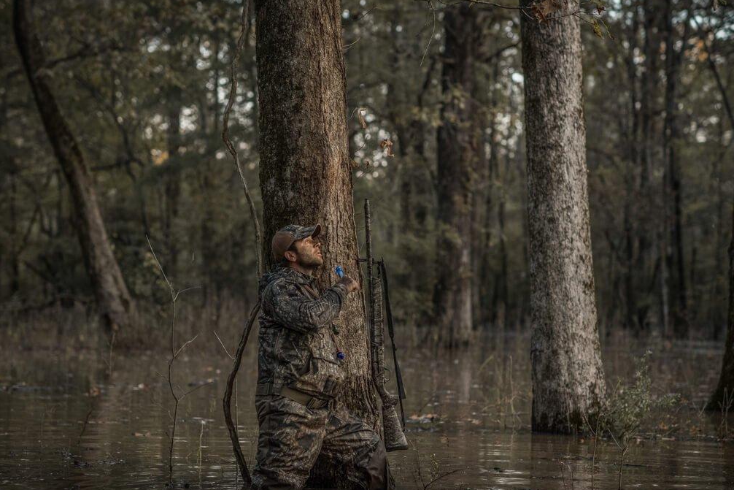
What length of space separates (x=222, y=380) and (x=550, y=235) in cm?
785

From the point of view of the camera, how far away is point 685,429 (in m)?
10.8

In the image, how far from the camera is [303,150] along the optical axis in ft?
23.5

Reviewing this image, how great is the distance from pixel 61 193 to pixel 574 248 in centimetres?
3552

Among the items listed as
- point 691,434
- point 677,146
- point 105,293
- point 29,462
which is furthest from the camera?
point 677,146

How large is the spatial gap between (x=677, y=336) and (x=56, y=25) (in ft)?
65.6

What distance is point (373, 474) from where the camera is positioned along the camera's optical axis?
22.7ft

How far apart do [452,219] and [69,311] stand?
40.4 ft

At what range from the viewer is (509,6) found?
7.78m

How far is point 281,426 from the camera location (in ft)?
21.6

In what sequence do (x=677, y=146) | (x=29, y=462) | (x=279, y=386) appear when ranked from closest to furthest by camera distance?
(x=279, y=386) → (x=29, y=462) → (x=677, y=146)

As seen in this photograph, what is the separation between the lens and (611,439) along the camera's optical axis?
9.95 m

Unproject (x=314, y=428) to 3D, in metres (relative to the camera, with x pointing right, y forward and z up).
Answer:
(-0.37, 6.68, -1.31)

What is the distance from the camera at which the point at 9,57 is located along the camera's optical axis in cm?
3397

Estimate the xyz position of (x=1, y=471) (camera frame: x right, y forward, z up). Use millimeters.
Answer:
(-3081, 7886, -1905)

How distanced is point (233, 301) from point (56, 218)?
2278 centimetres

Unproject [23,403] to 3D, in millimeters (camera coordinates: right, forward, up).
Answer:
(-4708, 12838, -2171)

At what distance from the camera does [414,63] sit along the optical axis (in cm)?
2680

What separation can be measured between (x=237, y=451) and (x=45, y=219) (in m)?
50.2

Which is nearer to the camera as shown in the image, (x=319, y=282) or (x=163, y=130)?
(x=319, y=282)

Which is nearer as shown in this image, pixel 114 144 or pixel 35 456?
pixel 35 456

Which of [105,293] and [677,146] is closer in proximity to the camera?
[105,293]

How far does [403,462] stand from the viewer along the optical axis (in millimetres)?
8646
